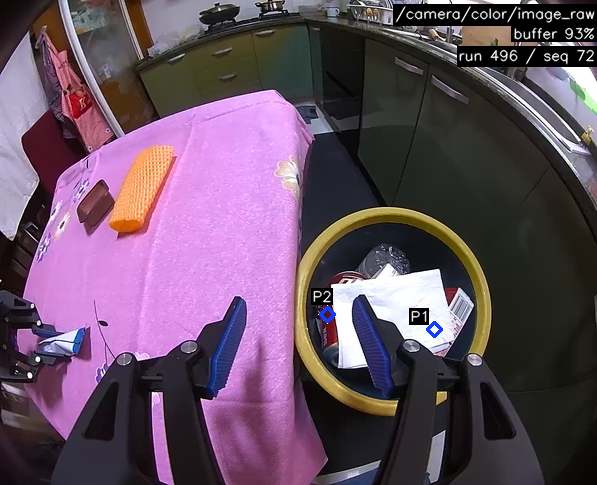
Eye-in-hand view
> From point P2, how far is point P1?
~5 inches
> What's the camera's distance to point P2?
~9 inches
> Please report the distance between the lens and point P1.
~8 inches
